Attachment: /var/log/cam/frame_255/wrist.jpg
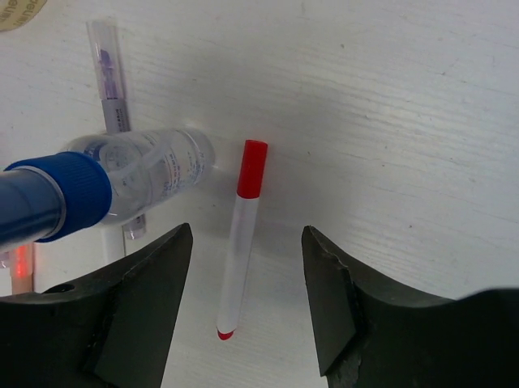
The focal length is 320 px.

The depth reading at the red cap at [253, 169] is 6.7 inches.
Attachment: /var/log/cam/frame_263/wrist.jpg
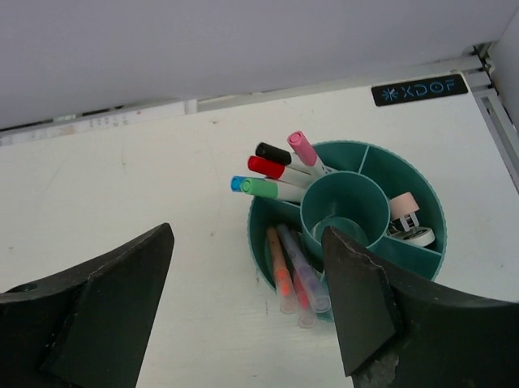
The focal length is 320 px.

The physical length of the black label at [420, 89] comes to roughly 4.4 inches.
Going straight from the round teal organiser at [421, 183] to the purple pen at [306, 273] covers 4.6 inches.
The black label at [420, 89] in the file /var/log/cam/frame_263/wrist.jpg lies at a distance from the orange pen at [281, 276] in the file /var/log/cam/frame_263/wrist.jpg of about 12.5 inches.
